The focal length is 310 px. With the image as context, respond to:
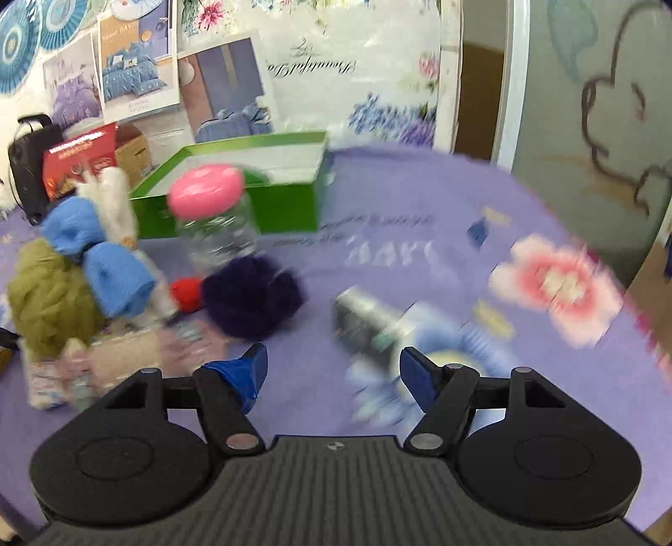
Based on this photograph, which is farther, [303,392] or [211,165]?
[211,165]

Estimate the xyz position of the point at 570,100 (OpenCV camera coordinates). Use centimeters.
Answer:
(51.6, -38.4, 46.5)

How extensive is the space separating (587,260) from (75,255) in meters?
0.567

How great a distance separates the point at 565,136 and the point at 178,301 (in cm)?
78.8

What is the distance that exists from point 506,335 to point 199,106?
0.625 meters

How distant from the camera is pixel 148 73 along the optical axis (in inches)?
17.26

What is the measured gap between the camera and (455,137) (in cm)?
55.3

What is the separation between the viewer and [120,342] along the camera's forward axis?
7.72 inches

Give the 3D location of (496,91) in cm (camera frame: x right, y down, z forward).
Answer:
(31.8, -36.5, 49.0)

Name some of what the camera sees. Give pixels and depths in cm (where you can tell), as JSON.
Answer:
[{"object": "small hard box", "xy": [370, 325], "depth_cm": 21.7}, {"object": "loofah", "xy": [45, 294]}, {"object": "table", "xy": [420, 219], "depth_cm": 40.1}]

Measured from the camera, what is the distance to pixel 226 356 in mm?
243

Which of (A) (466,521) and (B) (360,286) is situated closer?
(A) (466,521)

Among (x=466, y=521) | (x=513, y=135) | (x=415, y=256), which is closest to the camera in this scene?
(x=466, y=521)

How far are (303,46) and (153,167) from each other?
1.353 feet

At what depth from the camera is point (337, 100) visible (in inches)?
19.94

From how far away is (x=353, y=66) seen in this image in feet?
1.522

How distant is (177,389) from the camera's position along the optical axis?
3.08 inches

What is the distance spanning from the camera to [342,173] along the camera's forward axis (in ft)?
1.671
